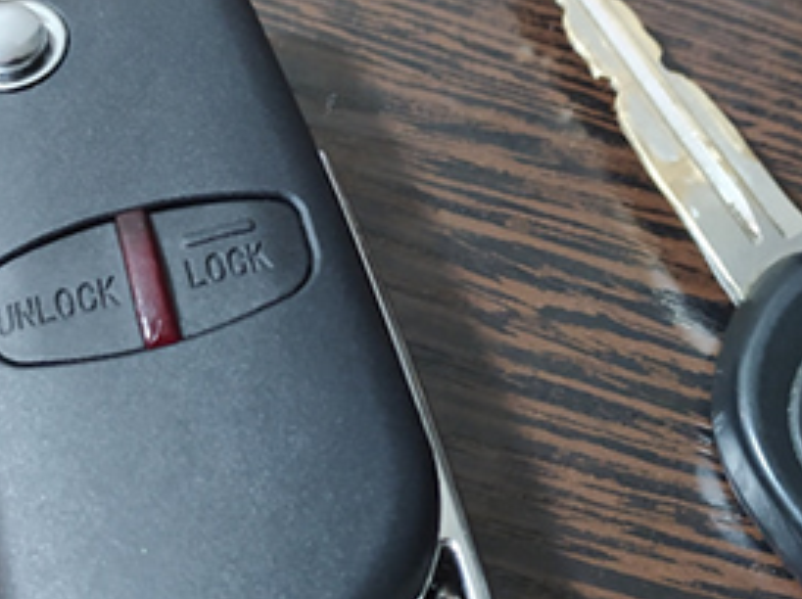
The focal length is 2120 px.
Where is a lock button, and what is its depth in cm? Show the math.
Pixel: (230, 259)
Endpoints: (168, 277), (304, 239)
Size in pixels = √((304 - 168)² + (277 - 239)²) = 141 px
Physical size ≈ 1.3 cm
Depth = focal length × physical size / size in pixels = 2120 × 1.3 / 141 = 19.5 cm
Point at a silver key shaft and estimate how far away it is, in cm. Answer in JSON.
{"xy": [671, 124], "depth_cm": 21.8}
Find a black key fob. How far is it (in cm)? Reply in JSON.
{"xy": [168, 377], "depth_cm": 18.8}
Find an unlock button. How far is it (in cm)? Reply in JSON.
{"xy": [63, 300], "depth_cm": 19.2}
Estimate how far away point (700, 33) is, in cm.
22.8
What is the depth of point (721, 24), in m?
0.228
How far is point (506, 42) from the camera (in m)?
0.225
